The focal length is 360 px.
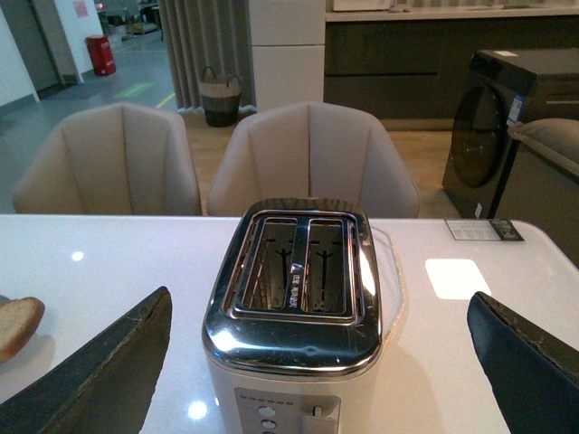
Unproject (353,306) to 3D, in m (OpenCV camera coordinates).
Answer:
(0.054, 0.073, 0.308)

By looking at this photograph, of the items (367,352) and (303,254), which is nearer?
(367,352)

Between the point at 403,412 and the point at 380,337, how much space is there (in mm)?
198

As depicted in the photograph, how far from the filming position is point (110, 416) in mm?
72

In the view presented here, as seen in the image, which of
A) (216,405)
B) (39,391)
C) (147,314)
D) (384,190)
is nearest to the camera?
(39,391)

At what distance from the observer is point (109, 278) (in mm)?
628

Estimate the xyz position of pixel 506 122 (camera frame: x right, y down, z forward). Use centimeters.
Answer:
(100.9, -46.0, 166.3)

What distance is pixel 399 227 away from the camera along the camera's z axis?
2.423 feet

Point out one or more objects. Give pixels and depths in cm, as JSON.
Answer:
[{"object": "toaster", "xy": [294, 272], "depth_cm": 34.3}]

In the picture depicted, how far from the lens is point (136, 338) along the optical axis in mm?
79

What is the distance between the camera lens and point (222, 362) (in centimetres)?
27.5

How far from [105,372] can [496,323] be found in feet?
0.290

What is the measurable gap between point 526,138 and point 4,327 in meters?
1.756

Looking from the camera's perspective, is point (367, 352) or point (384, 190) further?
point (384, 190)

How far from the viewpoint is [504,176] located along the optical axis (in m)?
1.705

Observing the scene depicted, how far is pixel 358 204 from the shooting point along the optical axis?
0.918 metres

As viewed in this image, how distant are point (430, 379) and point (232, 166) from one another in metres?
0.596

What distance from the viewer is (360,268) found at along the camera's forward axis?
0.350 metres
